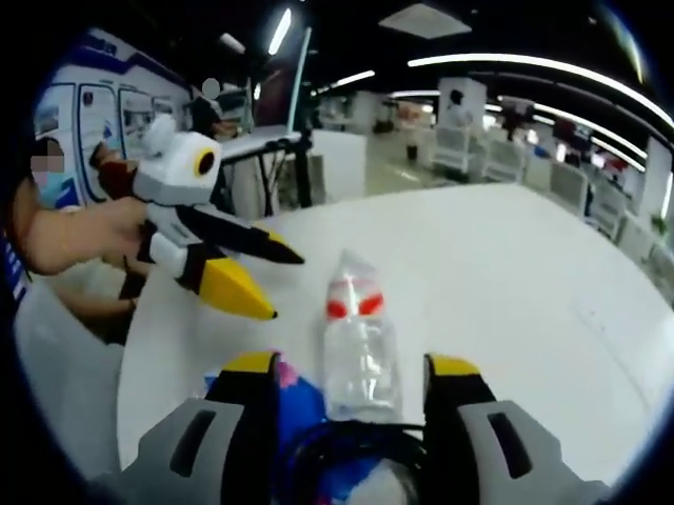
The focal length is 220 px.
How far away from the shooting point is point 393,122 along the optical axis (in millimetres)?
4459

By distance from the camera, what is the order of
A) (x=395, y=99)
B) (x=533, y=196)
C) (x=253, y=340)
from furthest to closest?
(x=395, y=99)
(x=533, y=196)
(x=253, y=340)

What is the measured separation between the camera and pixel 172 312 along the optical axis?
0.210m

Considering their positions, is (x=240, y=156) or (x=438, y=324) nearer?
(x=438, y=324)

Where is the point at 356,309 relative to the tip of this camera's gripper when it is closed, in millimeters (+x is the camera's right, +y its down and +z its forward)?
(-5, -17, 28)

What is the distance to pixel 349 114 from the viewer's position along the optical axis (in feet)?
14.906

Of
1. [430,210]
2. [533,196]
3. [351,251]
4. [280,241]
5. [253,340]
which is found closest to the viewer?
[253,340]

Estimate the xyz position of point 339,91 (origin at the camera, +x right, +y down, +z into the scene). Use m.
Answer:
(-0.190, -3.977, 4.286)

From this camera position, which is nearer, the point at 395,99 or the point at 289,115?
the point at 289,115

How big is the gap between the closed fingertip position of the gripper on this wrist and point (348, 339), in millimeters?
17

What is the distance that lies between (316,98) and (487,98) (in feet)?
13.259

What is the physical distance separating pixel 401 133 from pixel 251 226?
5.076 meters

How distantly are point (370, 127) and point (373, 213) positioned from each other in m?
5.189

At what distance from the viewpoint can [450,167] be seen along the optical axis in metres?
2.455

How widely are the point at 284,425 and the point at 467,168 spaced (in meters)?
2.988

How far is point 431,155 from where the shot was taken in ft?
8.426

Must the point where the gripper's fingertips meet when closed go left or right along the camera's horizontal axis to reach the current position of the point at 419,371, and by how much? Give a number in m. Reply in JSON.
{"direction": "right", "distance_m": 0.050}

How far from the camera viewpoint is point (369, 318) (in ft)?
0.491

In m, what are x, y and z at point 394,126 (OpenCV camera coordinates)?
(1.093, -3.027, 4.502)

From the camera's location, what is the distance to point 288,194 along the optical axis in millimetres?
1737

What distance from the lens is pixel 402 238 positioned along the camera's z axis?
1.114 feet

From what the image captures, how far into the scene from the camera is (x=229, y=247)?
205 mm

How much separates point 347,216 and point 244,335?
0.277 m

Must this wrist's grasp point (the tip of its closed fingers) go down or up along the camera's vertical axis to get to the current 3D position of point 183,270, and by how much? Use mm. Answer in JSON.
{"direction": "up", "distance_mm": 47}

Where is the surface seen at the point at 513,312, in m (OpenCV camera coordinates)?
(0.195, 0.067, 0.204)

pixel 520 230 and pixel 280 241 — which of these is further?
pixel 520 230

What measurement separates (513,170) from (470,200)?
94.48 inches
